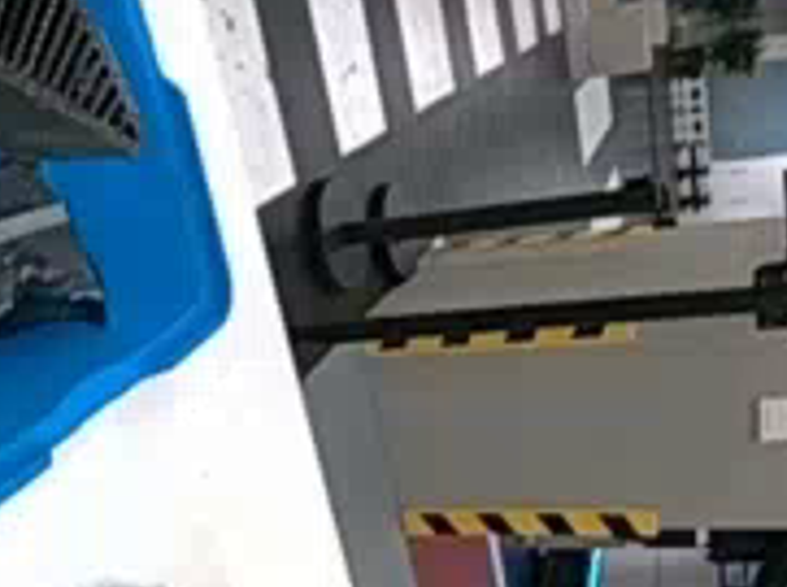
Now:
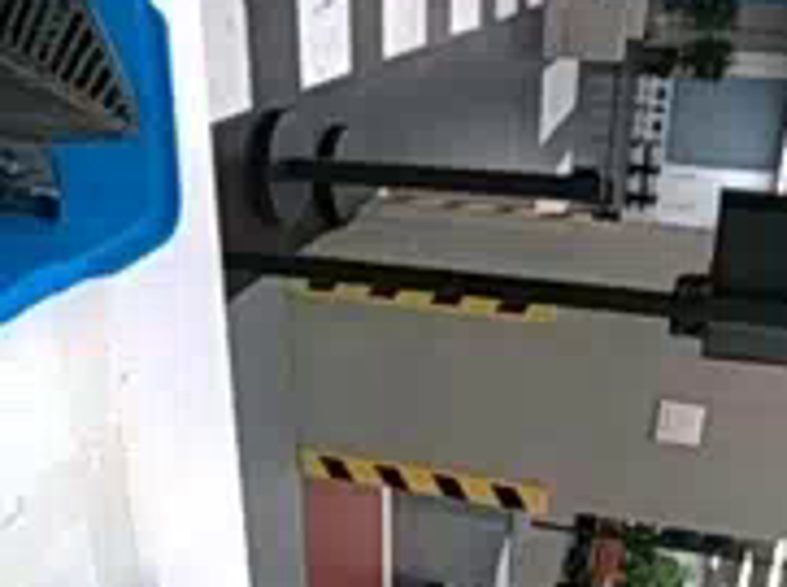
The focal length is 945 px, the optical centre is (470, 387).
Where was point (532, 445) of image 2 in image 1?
[635, 469]
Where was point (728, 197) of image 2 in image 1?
out of view
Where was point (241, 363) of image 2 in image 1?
[327, 434]
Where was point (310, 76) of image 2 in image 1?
[347, 142]
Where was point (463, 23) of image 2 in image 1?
[487, 63]
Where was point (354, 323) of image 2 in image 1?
[433, 376]
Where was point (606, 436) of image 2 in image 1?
[708, 446]
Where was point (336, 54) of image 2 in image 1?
[369, 116]
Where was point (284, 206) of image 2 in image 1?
[345, 275]
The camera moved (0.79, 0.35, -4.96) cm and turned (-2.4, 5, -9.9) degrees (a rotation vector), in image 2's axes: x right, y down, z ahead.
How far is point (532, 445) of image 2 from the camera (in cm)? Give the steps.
In image 1: (635, 469)
Lens distortion: small
Corrected for the turn = (635, 469) rotated by (2.4, -5, 9.9) degrees = (538, 448)
Shift in x = 538 - 532 = 6 px, too small to triangulate
Depth ~ 279.8 cm
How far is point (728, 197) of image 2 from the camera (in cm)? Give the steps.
In image 1: out of view, so can't triangulate
Depth ~ 178.1 cm
